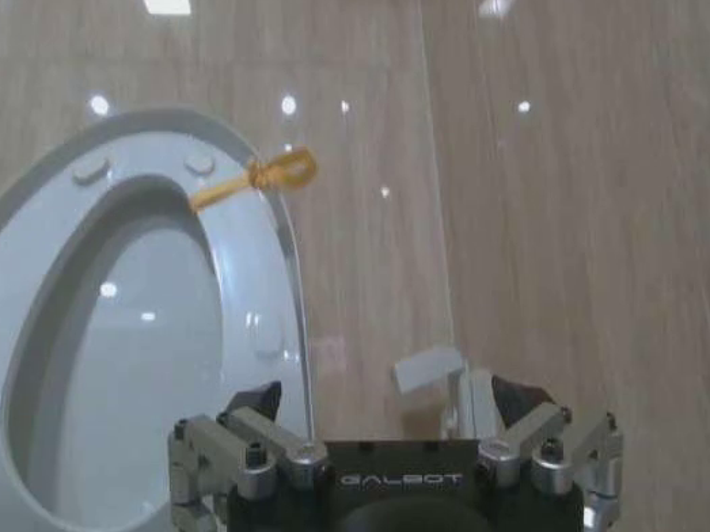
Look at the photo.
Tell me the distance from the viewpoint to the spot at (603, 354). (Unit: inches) 13.0 inches
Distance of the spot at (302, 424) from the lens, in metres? 0.425 metres
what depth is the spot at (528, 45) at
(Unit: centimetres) 44.8 centimetres
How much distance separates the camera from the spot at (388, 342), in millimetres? 708 millimetres
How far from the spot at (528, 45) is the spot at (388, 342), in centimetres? 39.3 centimetres
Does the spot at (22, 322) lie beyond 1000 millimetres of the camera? No
